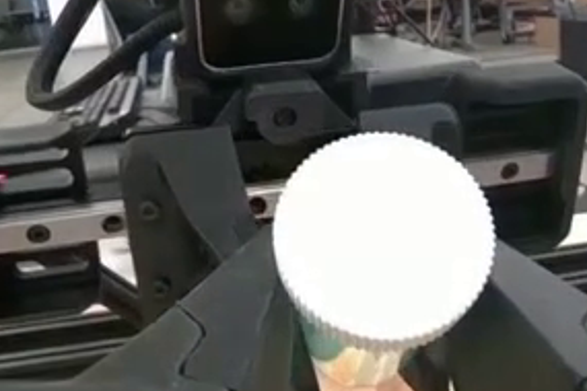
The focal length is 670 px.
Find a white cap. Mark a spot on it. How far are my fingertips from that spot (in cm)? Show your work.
Where the fingertips would meet: at (360, 250), depth ≈ 10.9 cm
White cap: at (382, 212), depth ≈ 8.4 cm
Forward = object depth - fingertip depth = 8.4 - 10.9 = -2.5 cm
Right of the fingertips ≈ 0.0 cm
Down from the fingertips ≈ -0.9 cm
Distance = √(forward² + right² + down²) = √((-2.5)² + 0.0² + (-0.9)²) = 2.7 cm
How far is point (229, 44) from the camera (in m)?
0.194
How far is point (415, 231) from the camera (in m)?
0.083
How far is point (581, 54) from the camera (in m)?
4.626
